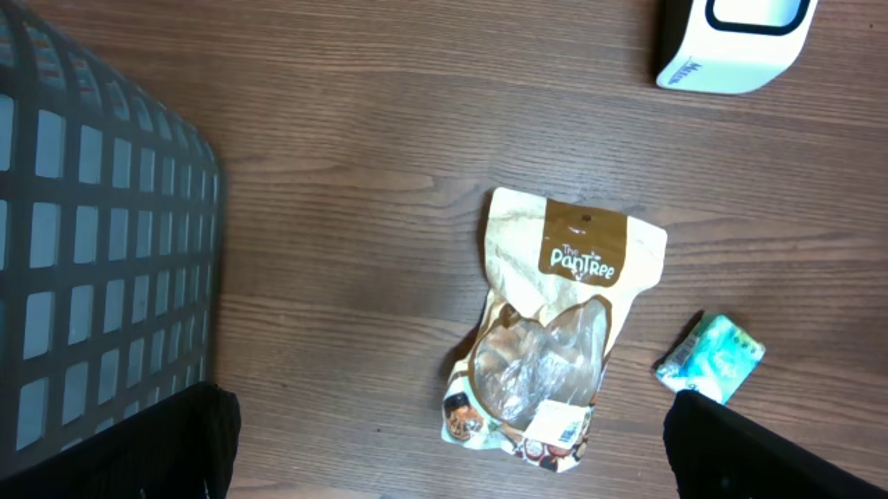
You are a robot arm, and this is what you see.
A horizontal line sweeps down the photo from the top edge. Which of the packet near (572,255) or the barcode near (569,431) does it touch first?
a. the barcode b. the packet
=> b
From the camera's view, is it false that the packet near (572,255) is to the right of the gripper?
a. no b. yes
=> a
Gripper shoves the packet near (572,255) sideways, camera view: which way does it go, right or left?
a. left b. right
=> b
